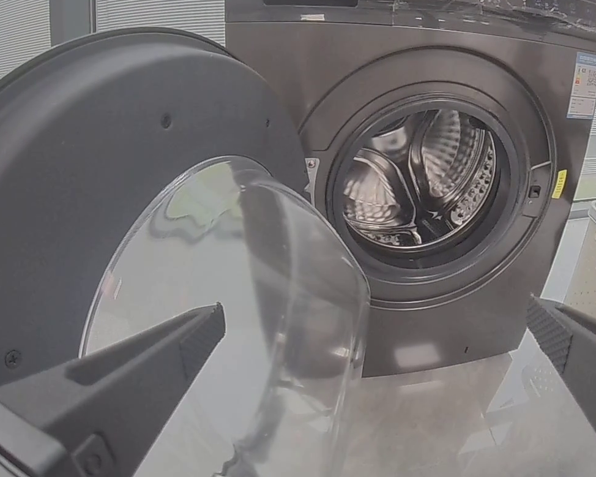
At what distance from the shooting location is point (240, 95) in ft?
0.737

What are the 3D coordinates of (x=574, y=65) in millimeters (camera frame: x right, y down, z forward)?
(419, -244, 315)

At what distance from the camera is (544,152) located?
40.7 cm

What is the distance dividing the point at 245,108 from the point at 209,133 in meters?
0.048

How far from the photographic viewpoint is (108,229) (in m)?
0.147

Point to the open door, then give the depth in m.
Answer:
(89, 217), 0.135 m

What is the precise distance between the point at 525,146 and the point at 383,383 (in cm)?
59.3

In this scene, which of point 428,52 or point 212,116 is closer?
point 212,116

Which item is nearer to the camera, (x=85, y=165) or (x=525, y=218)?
(x=85, y=165)

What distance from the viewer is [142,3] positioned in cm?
87.3

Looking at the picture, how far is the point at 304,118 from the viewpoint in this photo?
0.404m

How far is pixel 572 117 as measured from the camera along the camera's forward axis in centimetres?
36.4

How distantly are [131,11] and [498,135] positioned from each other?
47.36 inches

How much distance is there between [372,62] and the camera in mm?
359

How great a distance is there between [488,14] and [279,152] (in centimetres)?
33.1

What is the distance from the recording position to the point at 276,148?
1.009ft

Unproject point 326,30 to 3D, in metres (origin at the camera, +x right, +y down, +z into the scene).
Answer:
(0.026, -0.252, 0.335)

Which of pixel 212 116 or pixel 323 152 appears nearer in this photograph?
pixel 212 116
